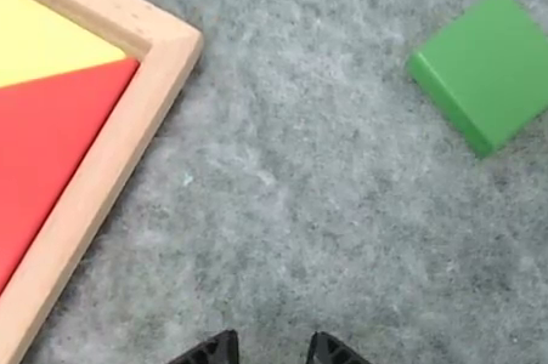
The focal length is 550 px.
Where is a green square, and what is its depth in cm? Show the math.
Pixel: (492, 70)
Edge pixels: (442, 112), (541, 29)
Span in pixels = √((541 - 442)² + (112 - 29)²) = 129 px
Actual span ≈ 3.7 cm
Depth = focal length × actual span / span in pixels = 550 × 3.7 / 129 = 15.8 cm
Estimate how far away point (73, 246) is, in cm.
13.7
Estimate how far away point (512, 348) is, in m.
0.155
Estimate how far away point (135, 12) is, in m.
0.145
